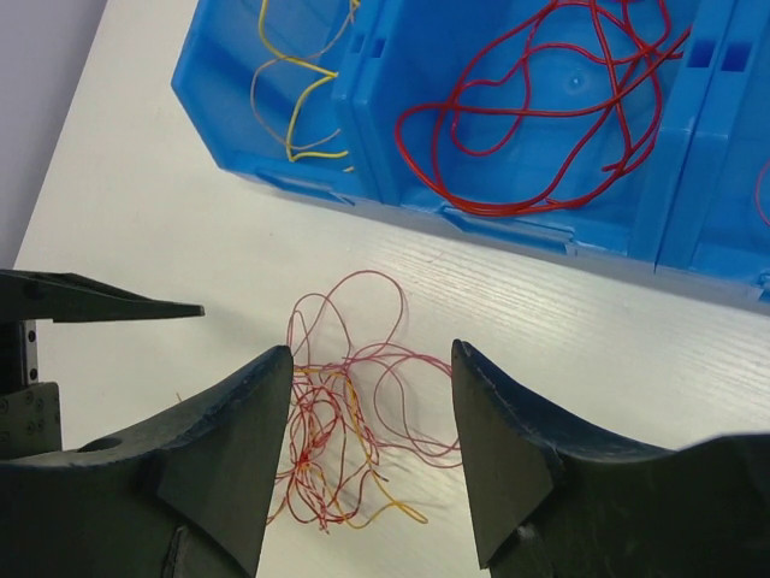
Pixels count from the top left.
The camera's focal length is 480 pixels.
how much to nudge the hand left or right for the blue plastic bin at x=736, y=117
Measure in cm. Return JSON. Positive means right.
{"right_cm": 12.5}
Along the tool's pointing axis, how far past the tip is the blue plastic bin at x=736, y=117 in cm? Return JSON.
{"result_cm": 6.8}
